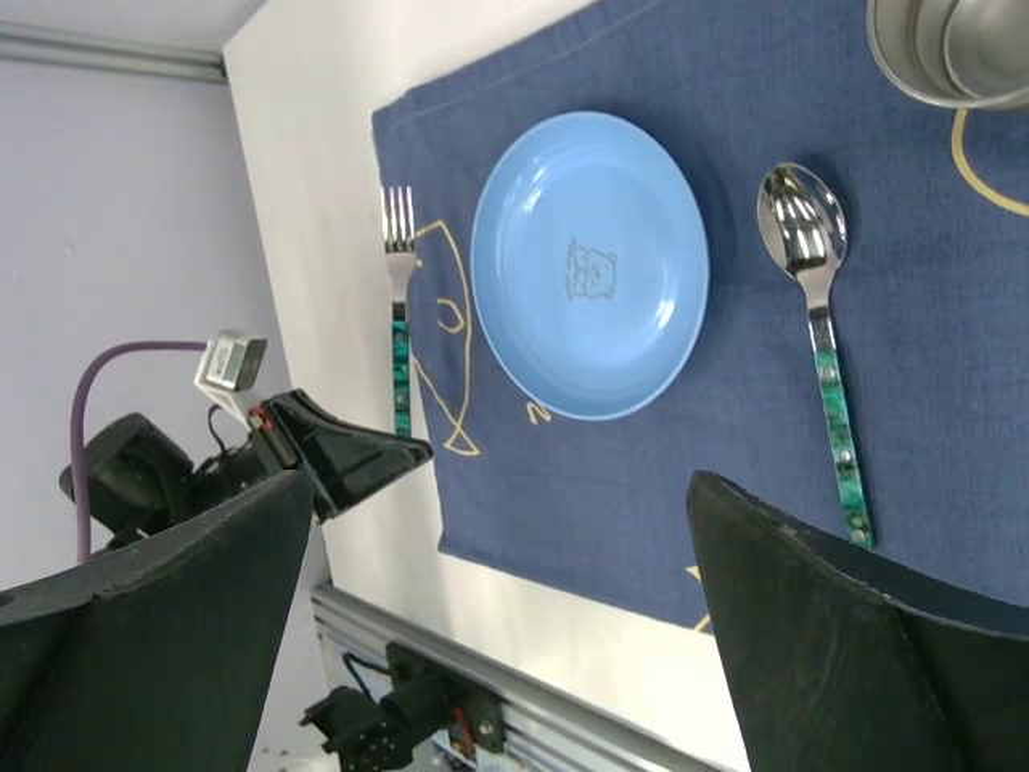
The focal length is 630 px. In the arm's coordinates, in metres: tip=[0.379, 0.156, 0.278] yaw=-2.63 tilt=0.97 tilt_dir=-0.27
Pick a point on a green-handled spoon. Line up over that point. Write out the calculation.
Green-handled spoon: at (820, 322)
Going straight down, the gripper lands at: (855, 346)
Gap right in the picture ≈ -0.017 m
Gap up in the picture ≈ 0.011 m
Picture right, in the arm's axes = (cos(yaw), sin(yaw)) = (cos(-2.63), sin(-2.63)) = (-0.872, -0.490)
Picture up, in the arm's axes = (-sin(yaw), cos(yaw)) = (0.490, -0.872)
Move = gap right × picture right + gap up × picture up = -0.017 × (-0.872, -0.490) + 0.011 × (0.490, -0.872) = (0.020, -0.001) m
New position = tip + move = (0.379, 0.156) + (0.020, -0.001) = (0.399, 0.155) m
Distance to move = √(0.020² + (-0.001)²) = 0.02002 m
Lined up already (within 0.02 m)? 0.02002 ≥ 0.02, so no
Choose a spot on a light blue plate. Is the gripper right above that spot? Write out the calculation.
Light blue plate: at (590, 266)
Going straight down, the gripper lands at: (855, 346)
Gap right in the picture ≈ -0.174 m
Gap up in the picture ≈ 0.032 m
Picture right, in the arm's axes = (cos(yaw), sin(yaw)) = (cos(-2.63), sin(-2.63)) = (-0.872, -0.490)
Picture up, in the arm's axes = (-sin(yaw), cos(yaw)) = (0.490, -0.872)
Move = gap right × picture right + gap up × picture up = -0.174 × (-0.872, -0.490) + 0.032 × (0.490, -0.872) = (0.167, 0.057) m
New position = tip + move = (0.379, 0.156) + (0.167, 0.057) = (0.546, 0.213) m
Distance to move = √(0.167² + 0.057²) = 0.176 m
Lined up (within 0.02 m)? 0.176 ≥ 0.02, so no
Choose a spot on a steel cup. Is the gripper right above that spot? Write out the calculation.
Steel cup: at (949, 49)
Going straight down, the gripper lands at: (855, 346)
Gap right in the picture ≈ 0.022 m
Gap up in the picture ≈ 0.135 m
Picture right, in the arm's axes = (cos(yaw), sin(yaw)) = (cos(-2.63), sin(-2.63)) = (-0.872, -0.490)
Picture up, in the arm's axes = (-sin(yaw), cos(yaw)) = (0.490, -0.872)
Move = gap right × picture right + gap up × picture up = 0.022 × (-0.872, -0.490) + 0.135 × (0.490, -0.872) = (0.047, -0.129) m
New position = tip + move = (0.379, 0.156) + (0.047, -0.129) = (0.426, 0.027) m
Distance to move = √(0.047² + (-0.129)²) = 0.137 m
Lined up (within 0.02 m)? 0.137 ≥ 0.02, so no
